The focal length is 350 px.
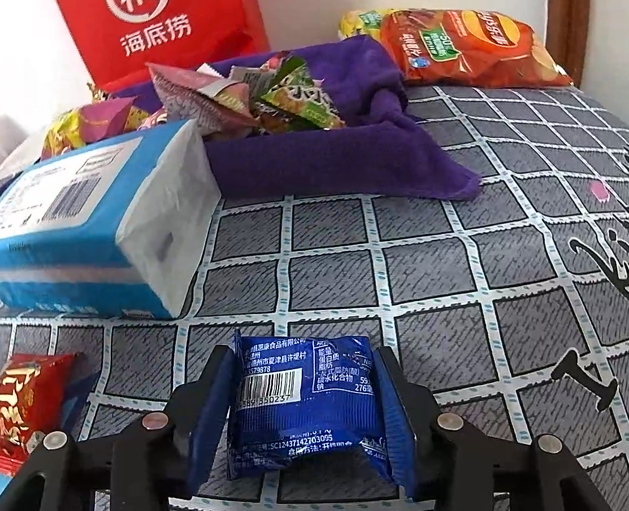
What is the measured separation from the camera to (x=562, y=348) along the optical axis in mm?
108

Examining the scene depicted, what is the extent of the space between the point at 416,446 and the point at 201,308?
4.43 inches

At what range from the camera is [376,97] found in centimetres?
20.5

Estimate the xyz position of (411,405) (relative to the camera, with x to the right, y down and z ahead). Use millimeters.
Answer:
(24, 37, 78)

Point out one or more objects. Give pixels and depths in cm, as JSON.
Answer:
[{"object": "purple cloth-lined tray", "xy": [336, 153], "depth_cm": 17.3}, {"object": "white barcode", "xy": [273, 387], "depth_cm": 9.7}, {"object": "small red foil packet", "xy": [20, 396], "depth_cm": 10.3}, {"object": "orange crisp bag", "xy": [472, 46], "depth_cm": 26.1}]

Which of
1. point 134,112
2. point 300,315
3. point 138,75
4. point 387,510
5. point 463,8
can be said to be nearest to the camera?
point 387,510

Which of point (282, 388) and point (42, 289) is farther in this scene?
point (42, 289)

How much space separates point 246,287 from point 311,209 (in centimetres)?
5.7

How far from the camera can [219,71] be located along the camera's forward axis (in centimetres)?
32.5

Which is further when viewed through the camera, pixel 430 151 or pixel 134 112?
pixel 134 112

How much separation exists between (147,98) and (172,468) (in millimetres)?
394

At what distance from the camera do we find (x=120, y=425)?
11.2 centimetres

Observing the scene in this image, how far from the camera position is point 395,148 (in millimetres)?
167

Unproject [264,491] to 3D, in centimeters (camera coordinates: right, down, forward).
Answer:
(-1.5, 7.5, 9.1)

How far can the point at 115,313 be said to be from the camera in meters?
0.147

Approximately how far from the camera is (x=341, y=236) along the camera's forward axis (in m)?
0.167

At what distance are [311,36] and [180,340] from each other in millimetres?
462

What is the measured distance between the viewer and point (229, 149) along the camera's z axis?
0.587 ft
